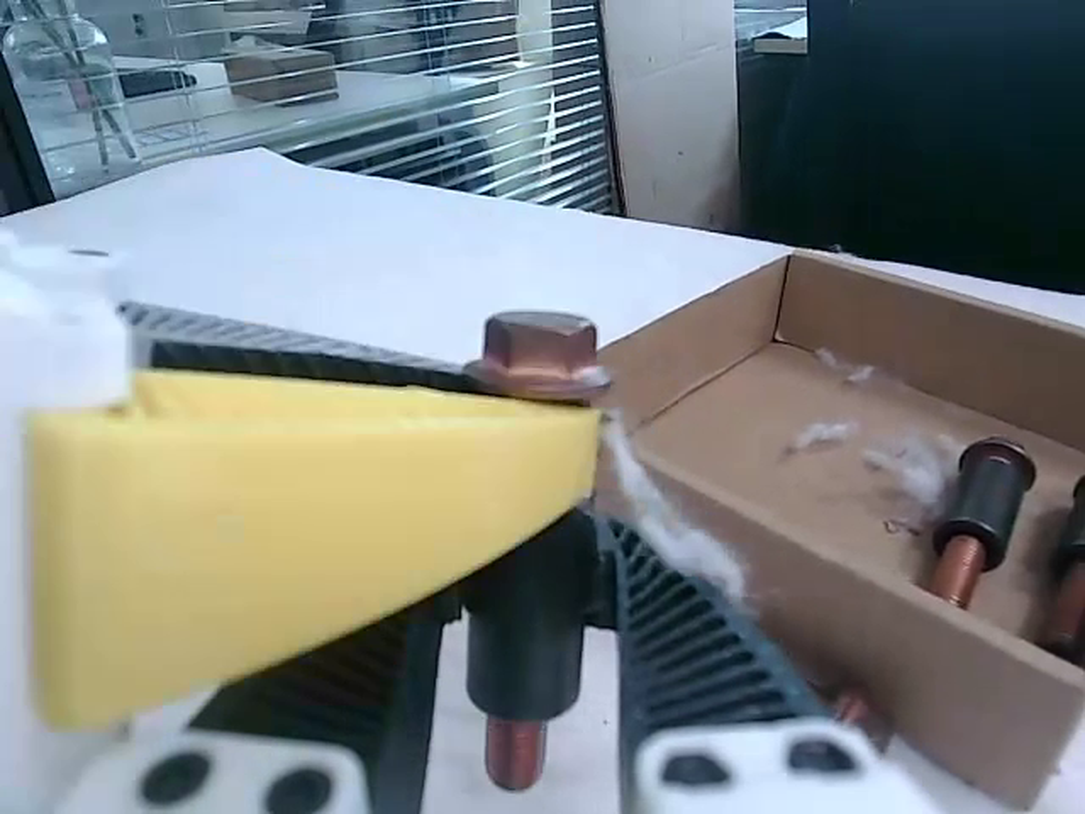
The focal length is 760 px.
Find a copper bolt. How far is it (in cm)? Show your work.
Position in the image: (539, 355)
Edges: (482, 350), (597, 360)
Apparent span = sqrt((597 - 482)**2 + (360 - 350)**2) = 115 px
Real span ~ 1.8 cm
Distance = focal length * real span / apparent span = 760 * 1.8 / 115 = 11.9 cm
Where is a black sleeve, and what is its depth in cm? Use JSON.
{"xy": [528, 636], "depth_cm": 11.9}
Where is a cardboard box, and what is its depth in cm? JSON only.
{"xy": [712, 340], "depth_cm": 31.9}
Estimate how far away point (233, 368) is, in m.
0.098
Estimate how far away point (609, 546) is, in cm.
12.0
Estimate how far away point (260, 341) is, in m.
0.103
